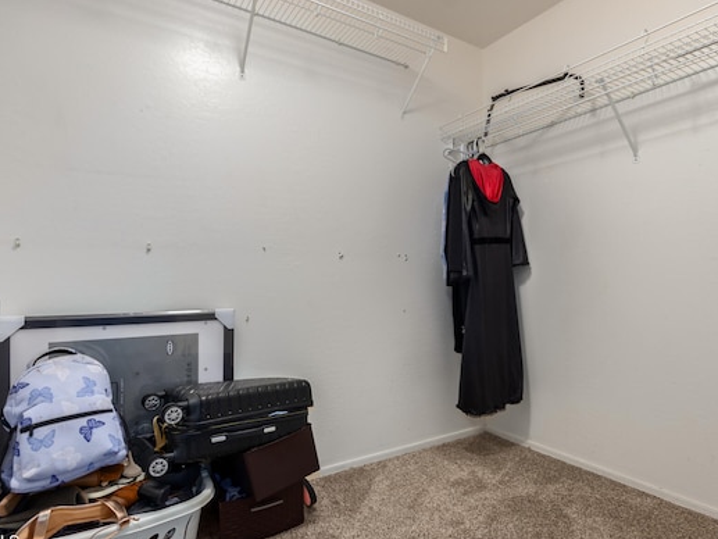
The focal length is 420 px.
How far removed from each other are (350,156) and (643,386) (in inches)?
68.1

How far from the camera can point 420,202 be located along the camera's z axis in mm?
2364

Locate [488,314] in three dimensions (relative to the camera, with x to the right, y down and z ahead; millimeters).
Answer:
(667, 234, 2159)

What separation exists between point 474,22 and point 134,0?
1727 millimetres

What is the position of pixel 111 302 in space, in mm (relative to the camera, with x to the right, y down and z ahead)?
(-921, 122, 1583)

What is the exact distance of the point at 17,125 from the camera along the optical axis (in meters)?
1.47

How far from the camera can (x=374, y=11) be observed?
1.80 metres

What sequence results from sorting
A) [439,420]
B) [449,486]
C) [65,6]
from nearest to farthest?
[65,6], [449,486], [439,420]

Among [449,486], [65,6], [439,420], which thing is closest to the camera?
[65,6]

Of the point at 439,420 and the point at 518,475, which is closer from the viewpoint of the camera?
the point at 518,475

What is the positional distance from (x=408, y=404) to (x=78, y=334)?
1.57 meters

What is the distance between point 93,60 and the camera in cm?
158

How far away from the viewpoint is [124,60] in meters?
1.63

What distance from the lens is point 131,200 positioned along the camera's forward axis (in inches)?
64.3

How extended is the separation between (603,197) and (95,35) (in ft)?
7.41

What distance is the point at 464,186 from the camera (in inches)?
86.3

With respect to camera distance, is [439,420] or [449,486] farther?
[439,420]

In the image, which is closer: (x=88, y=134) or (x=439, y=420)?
(x=88, y=134)

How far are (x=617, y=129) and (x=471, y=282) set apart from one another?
98 cm

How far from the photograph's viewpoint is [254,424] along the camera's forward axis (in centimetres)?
152

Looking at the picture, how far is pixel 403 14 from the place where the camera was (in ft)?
7.61

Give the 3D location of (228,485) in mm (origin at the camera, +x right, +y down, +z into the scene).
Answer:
(-477, 791, 1543)

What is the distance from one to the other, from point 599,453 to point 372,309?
129 cm
